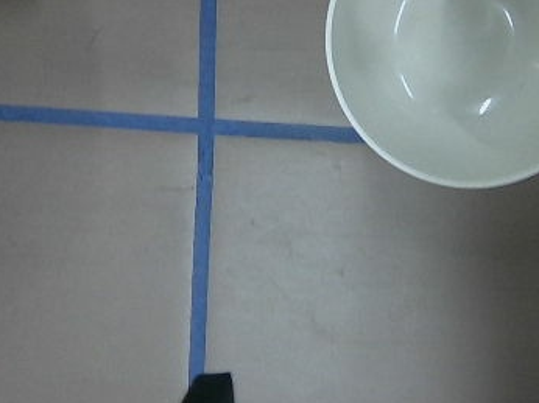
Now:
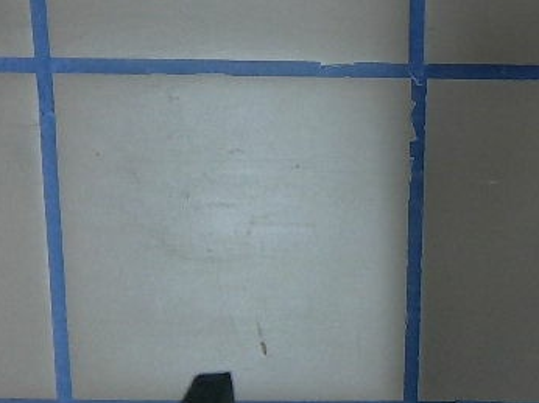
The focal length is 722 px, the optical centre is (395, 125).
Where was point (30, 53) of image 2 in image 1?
[194, 113]
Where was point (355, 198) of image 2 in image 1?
[520, 285]
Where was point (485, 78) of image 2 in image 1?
out of view
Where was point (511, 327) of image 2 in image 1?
out of view
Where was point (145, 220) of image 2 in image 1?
[294, 295]
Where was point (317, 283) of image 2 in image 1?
[471, 376]
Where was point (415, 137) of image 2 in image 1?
out of view
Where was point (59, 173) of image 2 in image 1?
[210, 240]
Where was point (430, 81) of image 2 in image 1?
out of view
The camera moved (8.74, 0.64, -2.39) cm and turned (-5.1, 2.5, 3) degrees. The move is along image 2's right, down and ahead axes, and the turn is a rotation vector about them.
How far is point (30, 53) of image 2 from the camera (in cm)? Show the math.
In image 1: (194, 113)
Lens distortion: small
Corrected for the turn = (194, 113) rotated by (5.1, -2.5, -3) degrees = (156, 59)
Parallax in x = 156 − 30 = 126 px
Pixels from centre = 156 − 395 = -239 px
Depth = (focal length × move right − pixels from centre × move ahead) / parallax = (722 × 8.74 − (-239) × (-2.39)) / 126 = (6310.28 − 571.21) / 126 = 5739.07 / 126 = 45.5 cm
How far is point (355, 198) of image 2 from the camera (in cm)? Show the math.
In image 1: (520, 285)
Lens distortion: small
Corrected for the turn = (520, 285) rotated by (5.1, -2.5, -3) degrees = (492, 212)
Parallax in x = 492 − 355 = 137 px
Pixels from centre = 492 − 395 = 97 px
Depth = (focal length × move right − pixels from centre × move ahead) / parallax = (722 × 8.74 − 97 × (-2.39)) / 137 = (6310.28 − (-231.83)) / 137 = 6542.11 / 137 = 47.8 cm
